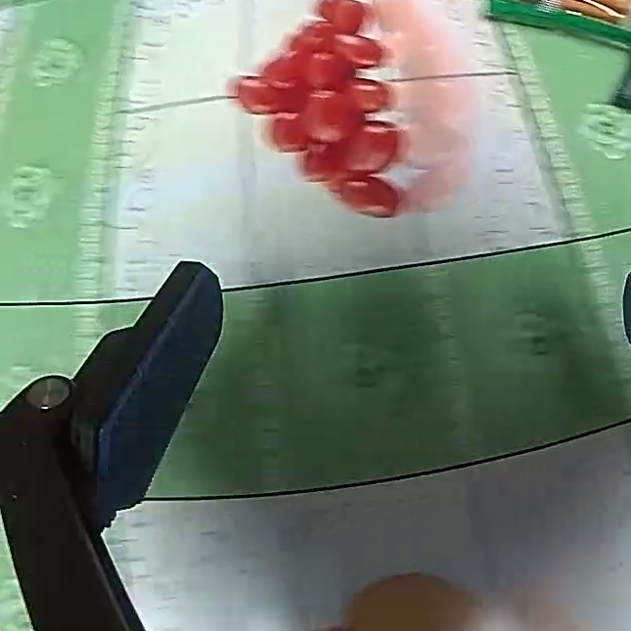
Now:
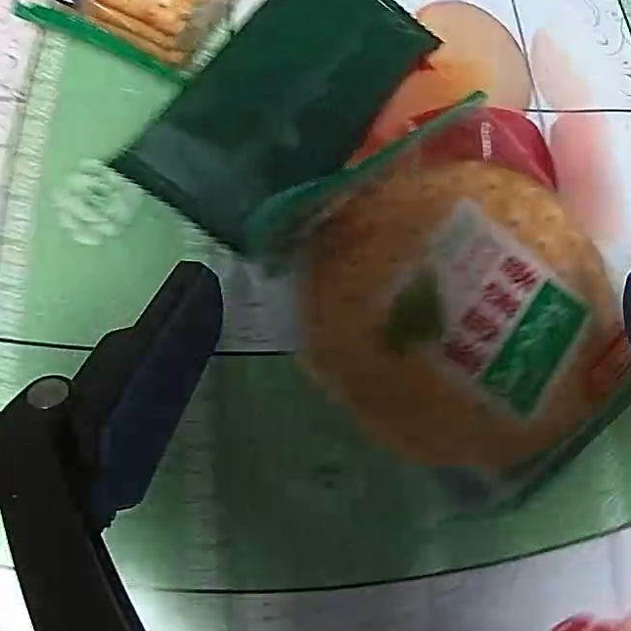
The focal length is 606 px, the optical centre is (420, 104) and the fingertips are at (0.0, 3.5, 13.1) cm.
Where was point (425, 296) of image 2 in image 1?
out of view
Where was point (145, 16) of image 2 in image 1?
[604, 0]
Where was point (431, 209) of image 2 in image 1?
out of view
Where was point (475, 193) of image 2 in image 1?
out of view
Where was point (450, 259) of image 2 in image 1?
out of view
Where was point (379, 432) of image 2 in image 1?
out of view
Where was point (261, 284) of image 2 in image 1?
out of view
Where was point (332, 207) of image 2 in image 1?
out of view
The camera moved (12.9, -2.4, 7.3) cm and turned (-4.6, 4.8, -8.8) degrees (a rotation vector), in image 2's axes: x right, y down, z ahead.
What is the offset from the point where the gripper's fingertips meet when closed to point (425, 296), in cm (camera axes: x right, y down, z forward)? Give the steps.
Same point in image 1: out of view, so can't triangulate
Depth by eye ≈ 12.3 cm
Right of the camera ≈ 0.1 cm
Down from the camera ≈ 4.1 cm
Offset = (right, down, depth) - fingertips = (0.1, 4.1, 12.3) - (0.0, 3.5, 13.1) = (0.1, 0.6, -0.8) cm
Between the fingers? yes
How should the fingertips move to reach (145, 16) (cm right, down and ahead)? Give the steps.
Same point in image 1: (604, 0)
Lens distortion: too large to triangulate
Depth by eye ≈ 14.6 cm
Right of the camera ≈ -7.2 cm
Down from the camera ≈ -2.3 cm
Offset = (right, down, depth) - fingertips = (-7.2, -2.3, 14.6) - (0.0, 3.5, 13.1) = (-7.2, -5.8, 1.5) cm
Between the fingers? no
